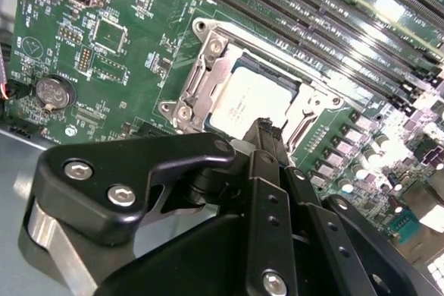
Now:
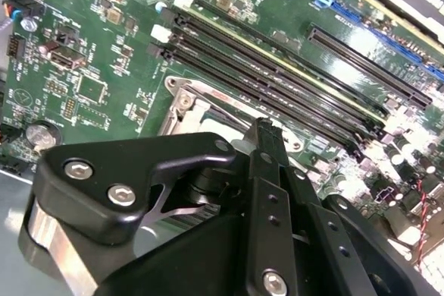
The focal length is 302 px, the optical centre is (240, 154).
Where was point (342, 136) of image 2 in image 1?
[388, 88]
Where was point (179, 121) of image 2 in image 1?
[208, 70]
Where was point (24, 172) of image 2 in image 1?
[34, 135]
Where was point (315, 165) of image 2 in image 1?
[356, 123]
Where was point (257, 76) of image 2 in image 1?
[298, 15]
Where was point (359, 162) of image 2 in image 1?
[408, 116]
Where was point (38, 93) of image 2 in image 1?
[49, 42]
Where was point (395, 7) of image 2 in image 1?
out of view
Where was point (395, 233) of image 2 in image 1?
[443, 199]
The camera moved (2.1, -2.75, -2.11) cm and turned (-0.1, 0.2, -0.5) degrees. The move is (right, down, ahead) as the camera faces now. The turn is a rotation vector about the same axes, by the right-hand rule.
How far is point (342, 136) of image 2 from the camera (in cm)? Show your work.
In image 1: (388, 88)
Lens distortion: small
With the camera's turn undone = (388, 88) rotated by (0.1, -0.2, 0.5) degrees = (387, 89)
Parallax in y = 89 - 136 = -47 px
Pixels from centre = 89 - 154 = -65 px
Depth = (focal length · move down - pixels from centre · move ahead) / parallax = (302 · (-2.75) - (-65) · (-2.11)) / (-47) = (-830.5 - 137.15) / (-47) = -967.65 / (-47) = 20.6 cm
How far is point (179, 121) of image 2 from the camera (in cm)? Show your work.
In image 1: (208, 70)
Lens distortion: small
With the camera's turn undone = (208, 70) rotated by (0.1, -0.2, 0.5) degrees = (208, 69)
Parallax in y = 69 - 121 = -52 px
Pixels from centre = 69 - 154 = -85 px
Depth = (focal length · move down - pixels from centre · move ahead) / parallax = (302 · (-2.75) - (-85) · (-2.11)) / (-52) = (-830.5 - 179.35) / (-52) = -1009.85 / (-52) = 19.4 cm
